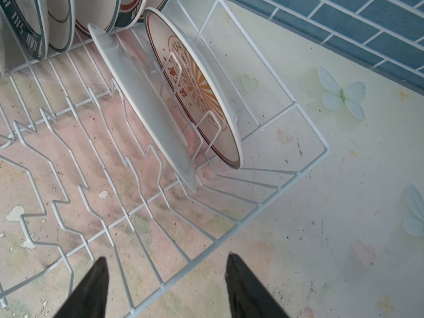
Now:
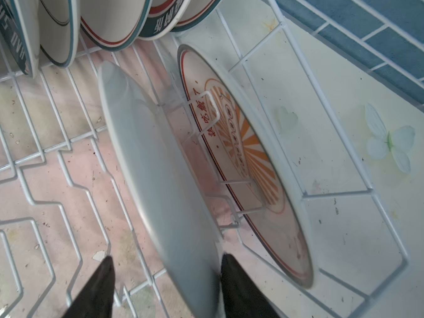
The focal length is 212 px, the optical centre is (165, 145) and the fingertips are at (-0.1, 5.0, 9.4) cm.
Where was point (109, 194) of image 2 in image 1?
[107, 148]
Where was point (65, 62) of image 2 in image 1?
[66, 47]
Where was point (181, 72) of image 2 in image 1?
[152, 43]
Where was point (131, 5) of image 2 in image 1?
out of view
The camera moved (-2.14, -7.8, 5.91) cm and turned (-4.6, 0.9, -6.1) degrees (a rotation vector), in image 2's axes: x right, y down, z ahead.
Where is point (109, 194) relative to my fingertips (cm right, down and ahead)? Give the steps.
Match in image 1: (107, 148)
Lens distortion: small
Without the rotation = (107, 148) rotated by (4.6, -0.9, 6.1) degrees = (104, 125)
Shift in y = 125 - 194 = -69 px
Pixels from centre = 125 - 145 = -20 px
Depth = (focal length · move down - pixels from centre · move ahead) / shift = (212 · (-7.8) - (-20) · 5.91) / (-69) = (-1653.6 - (-118.2)) / (-69) = -1535.4 / (-69) = 22.3 cm
Right of the camera ≈ -5.9 cm
Down from the camera ≈ 4.8 cm
From the fingertips = (right, down, depth) - fingertips = (-5.9, 4.8, 22.3) - (-0.1, 5.0, 9.4) = (-5.8, -0.2, 12.9) cm
Is that point where the fingertips would close? no
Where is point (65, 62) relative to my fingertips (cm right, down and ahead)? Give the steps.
Match in image 1: (66, 47)
Lens distortion: small
Without the rotation = (66, 47) rotated by (4.6, -0.9, 6.1) degrees = (70, 14)
Shift in y = 14 - 62 = -48 px
Pixels from centre = 14 - 145 = -131 px
Depth = (focal length · move down - pixels from centre · move ahead) / shift = (212 · (-7.8) - (-131) · 5.91) / (-48) = (-1653.6 - (-774.21)) / (-48) = -879.39 / (-48) = 18.3 cm
Right of the camera ≈ -8.6 cm
Down from the camera ≈ -6.7 cm
From the fingertips = (right, down, depth) - fingertips = (-8.6, -6.7, 18.3) - (-0.1, 5.0, 9.4) = (-8.5, -11.7, 8.9) cm
Is that point where the fingertips would close? no
